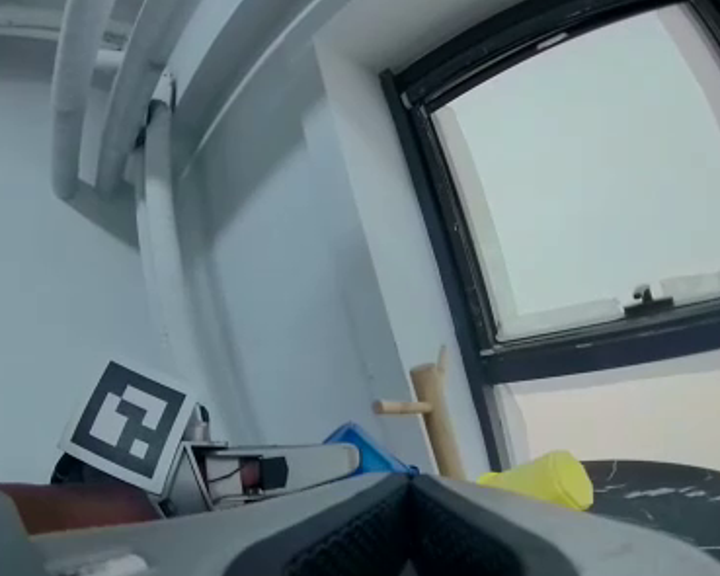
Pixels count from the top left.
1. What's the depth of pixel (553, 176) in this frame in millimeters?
The camera sees pixel (553, 176) at a depth of 627 millimeters.
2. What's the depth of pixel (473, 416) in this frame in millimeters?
The camera sees pixel (473, 416) at a depth of 686 millimeters.
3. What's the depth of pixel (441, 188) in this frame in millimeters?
The camera sees pixel (441, 188) at a depth of 756 millimeters.
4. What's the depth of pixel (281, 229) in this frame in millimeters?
The camera sees pixel (281, 229) at a depth of 772 millimeters.
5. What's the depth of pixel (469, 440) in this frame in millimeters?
The camera sees pixel (469, 440) at a depth of 639 millimeters.
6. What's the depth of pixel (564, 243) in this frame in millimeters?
The camera sees pixel (564, 243) at a depth of 628 millimeters.
